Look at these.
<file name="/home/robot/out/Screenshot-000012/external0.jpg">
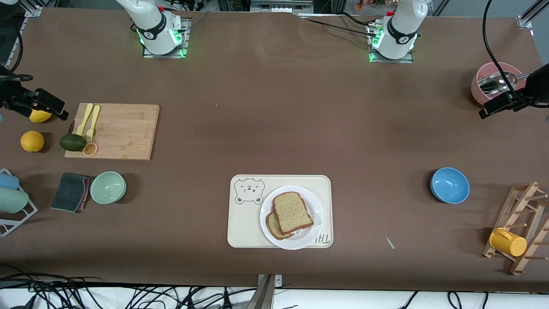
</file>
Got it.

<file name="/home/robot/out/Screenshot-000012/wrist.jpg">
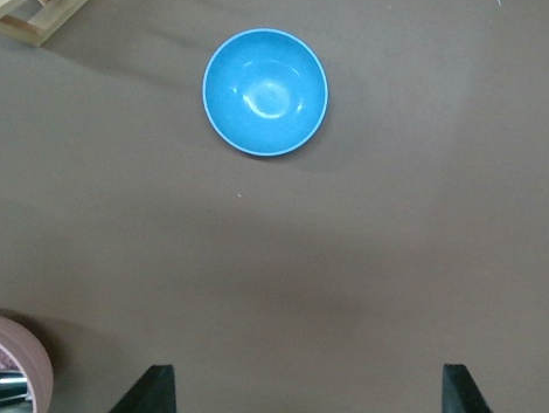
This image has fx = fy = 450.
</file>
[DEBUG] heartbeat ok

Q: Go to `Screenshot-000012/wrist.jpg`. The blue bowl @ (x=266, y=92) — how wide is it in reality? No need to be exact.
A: 5 inches.
